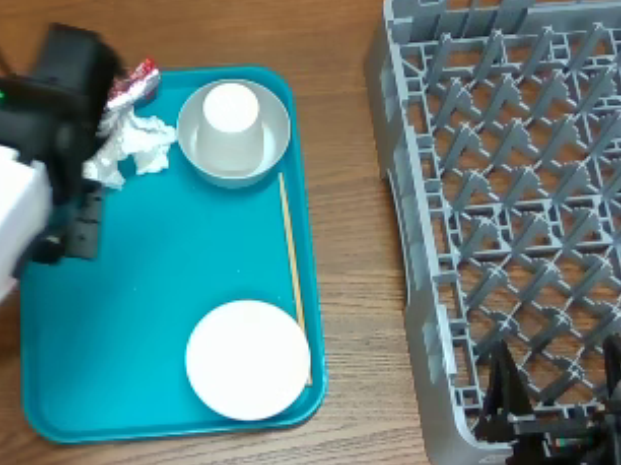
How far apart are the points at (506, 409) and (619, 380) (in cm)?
12.9
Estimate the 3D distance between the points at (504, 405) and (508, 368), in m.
0.04
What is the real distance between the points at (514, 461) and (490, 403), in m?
0.05
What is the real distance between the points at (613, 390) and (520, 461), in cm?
11.5
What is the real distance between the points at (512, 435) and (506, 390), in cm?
3.4
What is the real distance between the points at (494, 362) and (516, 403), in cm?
5.7
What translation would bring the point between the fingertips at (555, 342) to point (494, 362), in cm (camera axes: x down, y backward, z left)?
1.6, 0.7, 5.1
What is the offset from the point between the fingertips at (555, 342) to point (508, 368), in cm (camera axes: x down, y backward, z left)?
1.9, 3.2, 4.8
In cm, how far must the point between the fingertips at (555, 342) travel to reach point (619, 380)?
6.2
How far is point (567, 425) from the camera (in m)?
0.69
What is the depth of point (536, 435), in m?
0.69
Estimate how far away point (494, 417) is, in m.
0.74
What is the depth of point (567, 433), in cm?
68.4
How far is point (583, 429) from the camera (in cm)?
68.6
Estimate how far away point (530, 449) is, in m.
0.69
